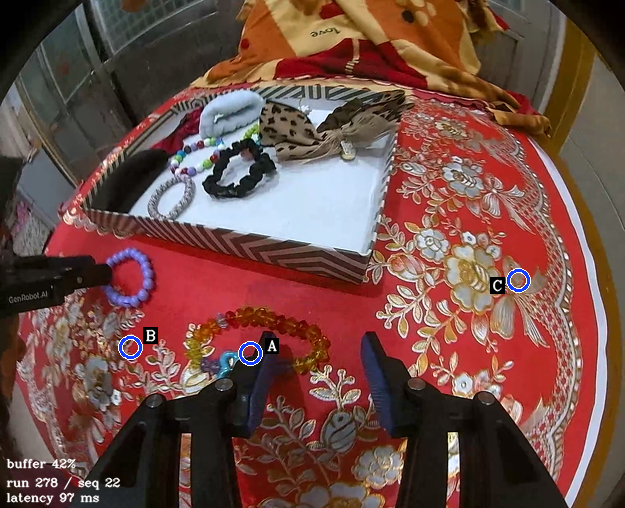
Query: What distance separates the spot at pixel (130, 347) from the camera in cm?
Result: Approx. 13.9cm.
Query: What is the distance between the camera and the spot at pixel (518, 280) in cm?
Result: Approx. 13.8cm.
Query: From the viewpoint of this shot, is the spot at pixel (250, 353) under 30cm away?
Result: Yep.
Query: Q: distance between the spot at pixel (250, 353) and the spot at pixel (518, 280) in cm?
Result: Approx. 20.1cm.
